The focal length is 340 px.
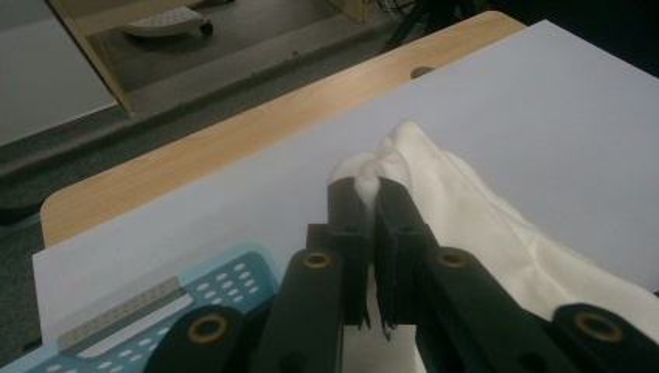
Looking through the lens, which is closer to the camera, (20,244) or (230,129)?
(230,129)

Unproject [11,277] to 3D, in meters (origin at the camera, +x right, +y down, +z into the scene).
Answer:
(-0.902, 0.257, 0.950)

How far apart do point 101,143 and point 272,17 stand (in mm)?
1007

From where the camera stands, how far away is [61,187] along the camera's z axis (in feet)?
3.772

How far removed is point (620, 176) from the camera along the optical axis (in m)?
0.385

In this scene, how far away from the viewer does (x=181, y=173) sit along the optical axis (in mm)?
426

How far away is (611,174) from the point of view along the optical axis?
38.8 cm

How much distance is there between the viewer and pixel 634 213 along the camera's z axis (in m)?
0.358

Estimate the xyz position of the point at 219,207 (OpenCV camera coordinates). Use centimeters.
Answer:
(-12.1, 2.3, 37.2)

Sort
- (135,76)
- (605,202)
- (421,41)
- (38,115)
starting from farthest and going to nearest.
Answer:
(135,76)
(38,115)
(421,41)
(605,202)

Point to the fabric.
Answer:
(468, 210)

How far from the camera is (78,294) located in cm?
31.8

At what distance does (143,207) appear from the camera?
37.3 cm

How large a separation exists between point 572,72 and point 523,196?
10.27 inches

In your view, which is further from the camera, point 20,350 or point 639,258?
point 20,350

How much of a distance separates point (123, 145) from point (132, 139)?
40 mm

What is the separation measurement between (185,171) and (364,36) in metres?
1.440

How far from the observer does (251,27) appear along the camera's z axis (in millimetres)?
1666
